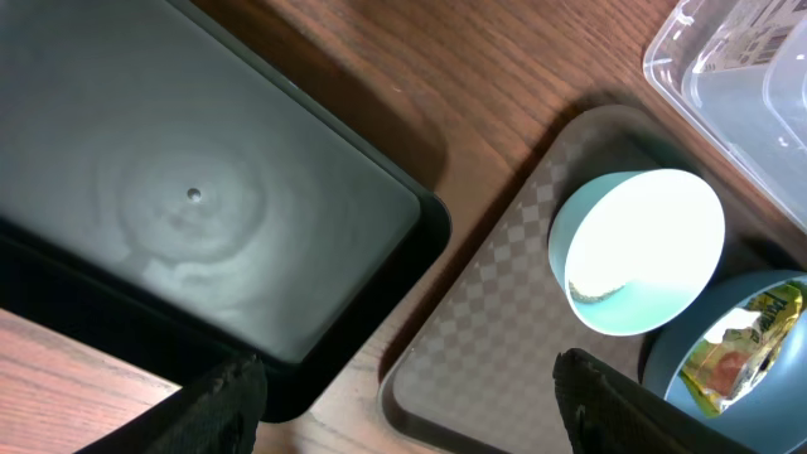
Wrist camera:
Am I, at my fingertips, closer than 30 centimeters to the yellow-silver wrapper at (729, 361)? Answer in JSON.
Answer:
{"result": false}
